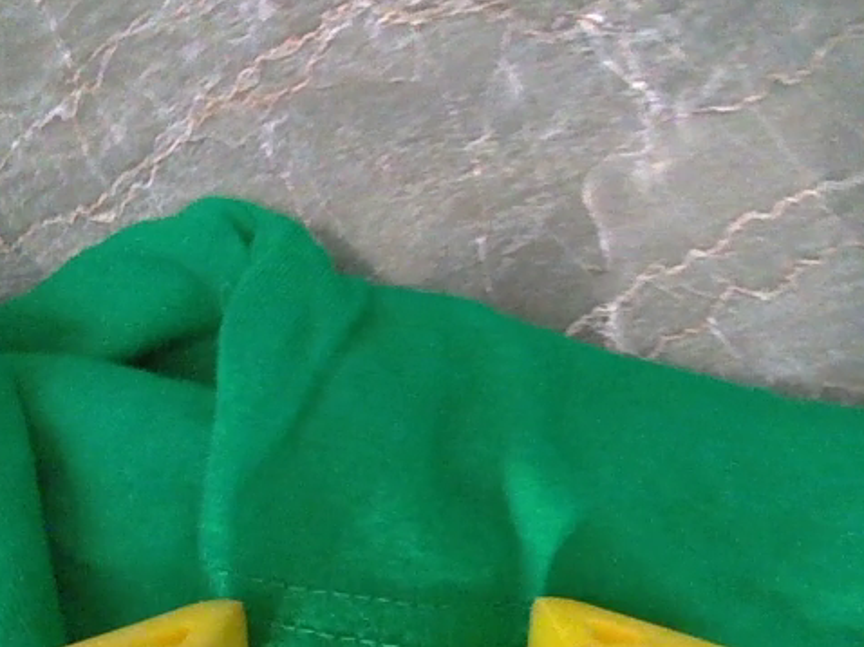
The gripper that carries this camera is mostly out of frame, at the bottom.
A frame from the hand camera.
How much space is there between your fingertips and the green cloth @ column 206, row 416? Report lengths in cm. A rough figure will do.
4

